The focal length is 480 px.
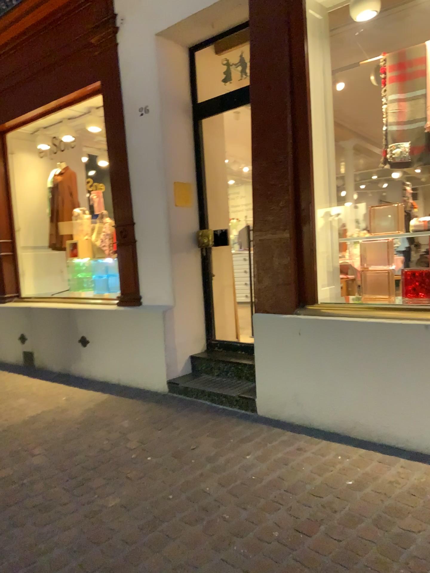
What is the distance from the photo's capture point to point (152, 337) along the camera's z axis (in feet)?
13.0

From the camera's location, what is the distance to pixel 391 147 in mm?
2918

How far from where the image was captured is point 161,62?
391 cm

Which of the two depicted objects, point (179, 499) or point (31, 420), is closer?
point (179, 499)

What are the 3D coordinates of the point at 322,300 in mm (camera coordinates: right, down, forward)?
(708, 129, 3107)

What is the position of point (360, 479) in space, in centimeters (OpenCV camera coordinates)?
(70, 96, 229)

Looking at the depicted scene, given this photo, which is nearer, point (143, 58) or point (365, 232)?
point (365, 232)

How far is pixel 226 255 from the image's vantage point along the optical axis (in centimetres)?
433

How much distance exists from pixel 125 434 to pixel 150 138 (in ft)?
7.68

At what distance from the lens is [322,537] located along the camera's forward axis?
6.19 feet

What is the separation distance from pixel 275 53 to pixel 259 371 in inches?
80.7

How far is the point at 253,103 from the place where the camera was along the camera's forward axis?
10.3 ft

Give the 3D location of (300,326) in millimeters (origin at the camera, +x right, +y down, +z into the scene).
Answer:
(541, 293, 2990)

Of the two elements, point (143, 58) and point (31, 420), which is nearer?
point (31, 420)

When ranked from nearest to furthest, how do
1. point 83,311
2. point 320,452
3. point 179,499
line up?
point 179,499, point 320,452, point 83,311

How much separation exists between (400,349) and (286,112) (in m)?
1.61

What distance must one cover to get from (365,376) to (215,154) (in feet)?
8.42

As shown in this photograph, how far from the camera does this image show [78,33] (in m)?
4.48

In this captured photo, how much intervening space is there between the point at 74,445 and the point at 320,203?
219 centimetres

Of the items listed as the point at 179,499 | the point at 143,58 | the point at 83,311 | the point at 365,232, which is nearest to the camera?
the point at 179,499

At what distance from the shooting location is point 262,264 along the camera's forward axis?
3098 mm

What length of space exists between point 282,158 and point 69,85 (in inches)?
108

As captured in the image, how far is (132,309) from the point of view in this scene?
164 inches
